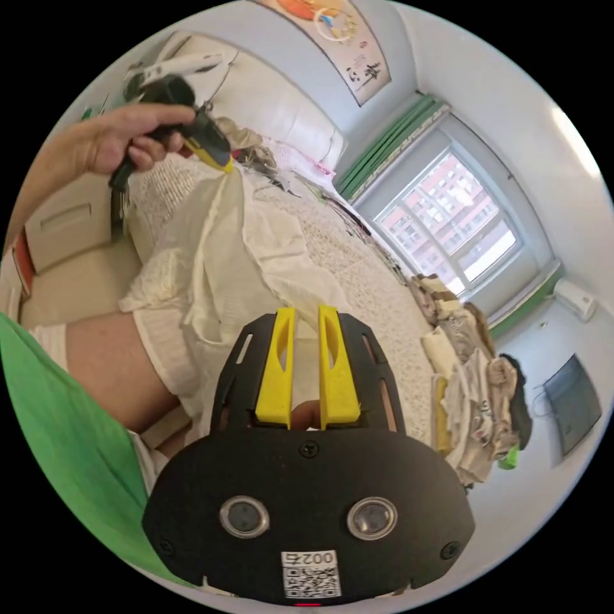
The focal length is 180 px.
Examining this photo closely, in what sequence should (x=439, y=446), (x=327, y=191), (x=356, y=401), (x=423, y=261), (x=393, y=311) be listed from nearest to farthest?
(x=356, y=401) < (x=439, y=446) < (x=393, y=311) < (x=327, y=191) < (x=423, y=261)

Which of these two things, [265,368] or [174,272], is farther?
[174,272]

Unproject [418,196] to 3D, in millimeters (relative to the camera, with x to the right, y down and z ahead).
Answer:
(1861, -1956, 2358)

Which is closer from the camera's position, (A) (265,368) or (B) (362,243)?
(A) (265,368)

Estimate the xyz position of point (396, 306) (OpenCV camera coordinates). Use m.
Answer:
(0.417, -0.024, 0.799)

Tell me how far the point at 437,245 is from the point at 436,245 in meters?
0.028

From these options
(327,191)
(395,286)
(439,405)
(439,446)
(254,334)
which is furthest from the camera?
(327,191)

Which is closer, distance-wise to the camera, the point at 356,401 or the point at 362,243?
the point at 356,401

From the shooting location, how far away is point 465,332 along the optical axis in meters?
0.807

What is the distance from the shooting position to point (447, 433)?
0.361 meters

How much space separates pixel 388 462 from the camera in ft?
0.129

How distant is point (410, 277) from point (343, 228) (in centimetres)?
71.2

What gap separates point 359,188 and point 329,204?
173.4 cm

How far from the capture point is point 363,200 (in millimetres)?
2629

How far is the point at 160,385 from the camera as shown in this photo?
202mm

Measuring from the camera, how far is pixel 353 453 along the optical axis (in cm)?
4.3

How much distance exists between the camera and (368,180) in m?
2.295

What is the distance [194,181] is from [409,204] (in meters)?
3.284

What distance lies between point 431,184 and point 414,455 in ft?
11.970

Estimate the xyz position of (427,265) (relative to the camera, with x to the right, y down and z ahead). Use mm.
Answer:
(2160, -838, 2811)

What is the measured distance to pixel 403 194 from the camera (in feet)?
7.942

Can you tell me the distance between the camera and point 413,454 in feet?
0.132

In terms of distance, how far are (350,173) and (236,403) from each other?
3.370 metres
